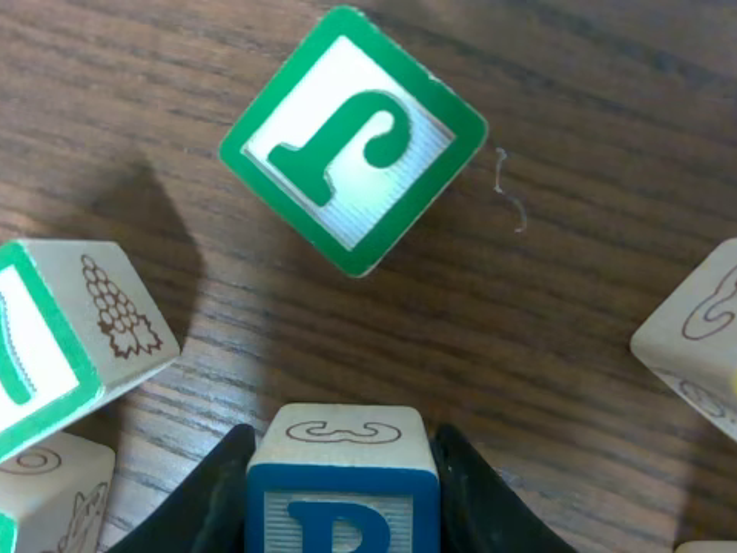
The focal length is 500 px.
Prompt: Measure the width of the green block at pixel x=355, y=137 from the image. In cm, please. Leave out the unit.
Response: 2.9

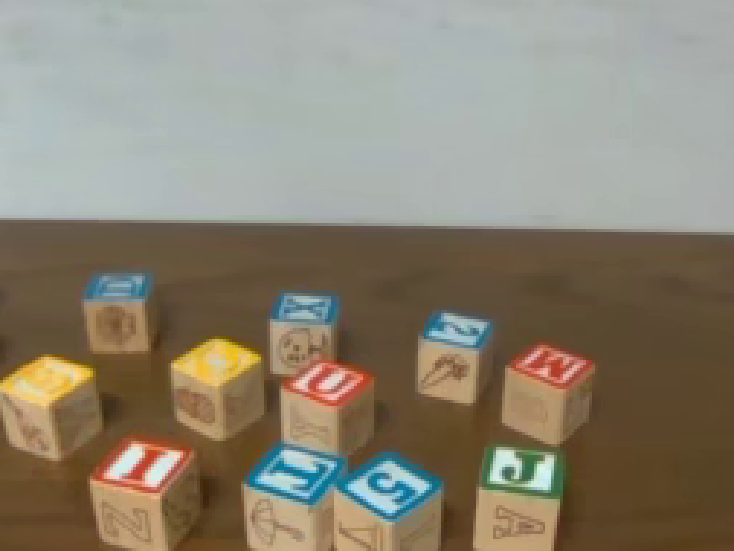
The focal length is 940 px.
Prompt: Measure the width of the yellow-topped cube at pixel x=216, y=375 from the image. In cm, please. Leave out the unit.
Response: 3.9

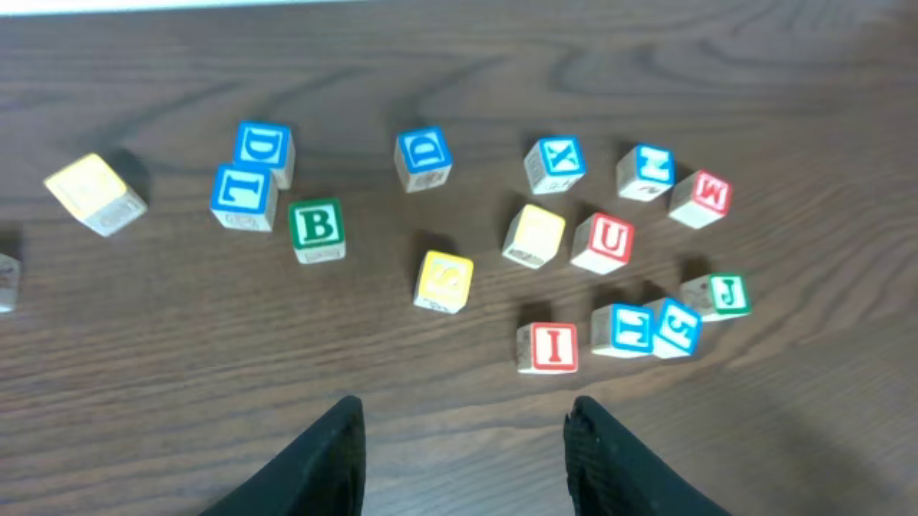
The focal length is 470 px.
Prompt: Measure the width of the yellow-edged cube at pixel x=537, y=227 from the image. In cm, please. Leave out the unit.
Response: 3.4

